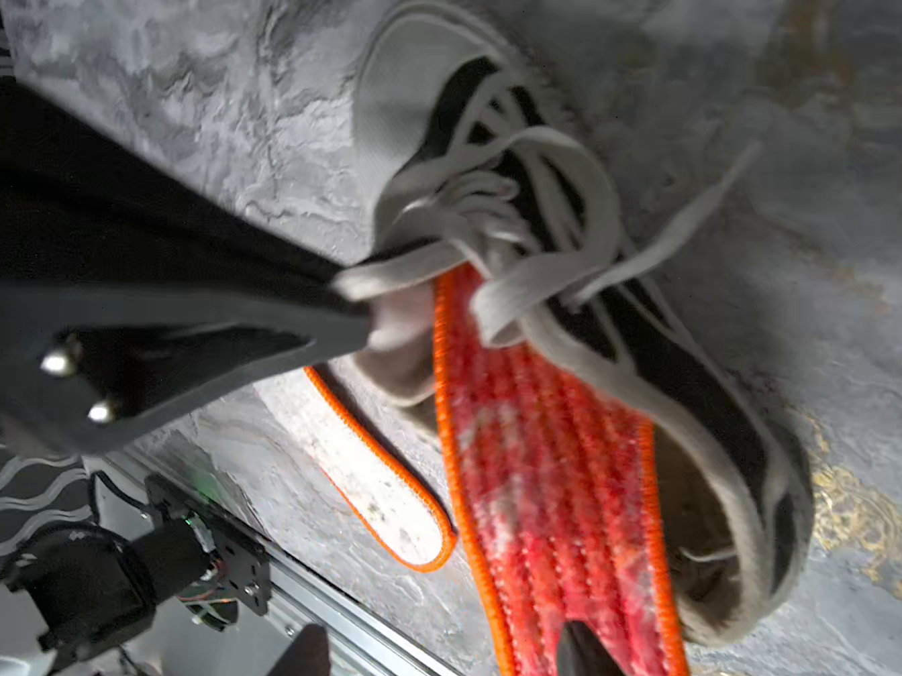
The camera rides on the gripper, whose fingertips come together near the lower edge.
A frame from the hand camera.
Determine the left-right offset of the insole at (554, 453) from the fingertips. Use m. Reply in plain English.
The off-center distance of the insole at (554, 453) from the gripper centerline is 0.031 m to the right.
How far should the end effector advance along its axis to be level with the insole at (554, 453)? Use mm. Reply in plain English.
Along the gripper's pointing direction, the insole at (554, 453) lies ahead of the fingertips by 52 mm.
